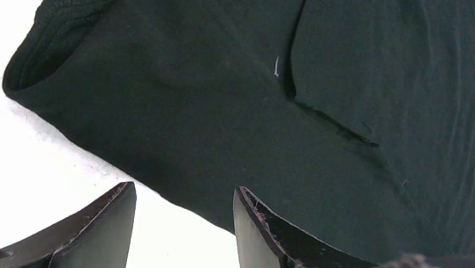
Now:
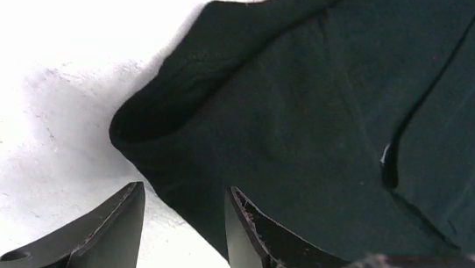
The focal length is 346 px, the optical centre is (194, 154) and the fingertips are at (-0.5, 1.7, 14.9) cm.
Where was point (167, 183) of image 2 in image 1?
[69, 122]
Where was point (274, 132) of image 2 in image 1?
[159, 60]
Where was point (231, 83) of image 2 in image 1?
[102, 20]
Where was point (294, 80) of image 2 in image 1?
[165, 10]
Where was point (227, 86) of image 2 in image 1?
[99, 24]
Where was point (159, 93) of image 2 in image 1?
[40, 42]
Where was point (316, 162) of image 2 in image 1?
[211, 83]
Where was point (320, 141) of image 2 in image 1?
[206, 63]
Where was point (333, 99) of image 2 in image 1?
[207, 23]
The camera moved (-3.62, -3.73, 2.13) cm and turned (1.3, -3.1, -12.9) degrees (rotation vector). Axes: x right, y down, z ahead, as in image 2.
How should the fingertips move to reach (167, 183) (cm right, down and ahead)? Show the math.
Match in image 1: (69, 122)
Lens distortion: small
Without the rotation = (69, 122) rotated by (-1.3, 3.1, 12.9) degrees = (99, 106)
Parallax in y = 106 - 183 = -77 px
Pixels from centre = 106 - 154 = -48 px
Depth = (focal length × move down - pixels from centre × move ahead) / parallax = (346 × (-3.73) - (-48) × 2.13) / (-77) = (-1290.58 - (-102.24)) / (-77) = -1188.34 / (-77) = 15.4 cm
Right of the camera = (x - centre x) × depth / focal length = (167 - 194) × 15.4 / 346 = -1.2 cm
Down from the camera = (y - centre y) × depth / focal length = (183 - 154) × 15.4 / 346 = 1.3 cm
From the fingertips = (right, down, depth) - fingertips = (-1.2, 1.3, 15.4) - (-0.5, 1.7, 14.9) = (-0.7, -0.4, 0.5) cm
If I closed now, would that point be between the fingertips? maybe
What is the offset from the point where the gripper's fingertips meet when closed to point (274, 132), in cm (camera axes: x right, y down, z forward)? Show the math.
Match in image 1: (159, 60)
Lens distortion: small
Without the rotation = (159, 60) rotated by (-1.3, 3.1, 12.9) degrees = (199, 65)
Parallax in x = 199 - 274 = -75 px
Pixels from centre = 199 - 194 = 5 px
Depth = (focal length × move right - pixels from centre × move ahead) / parallax = (346 × (-3.62) - 5 × 2.13) / (-75) = (-1252.52 - 10.65) / (-75) = -1263.17 / (-75) = 16.8 cm
Right of the camera = (x - centre x) × depth / focal length = (274 - 194) × 16.8 / 346 = 3.9 cm
Down from the camera = (y - centre y) × depth / focal length = (132 - 154) × 16.8 / 346 = -1.1 cm
From the fingertips = (right, down, depth) - fingertips = (3.9, -1.1, 16.8) - (-0.5, 1.7, 14.9) = (4.4, -2.8, 1.9) cm
If I closed now, would that point be between the fingertips? no
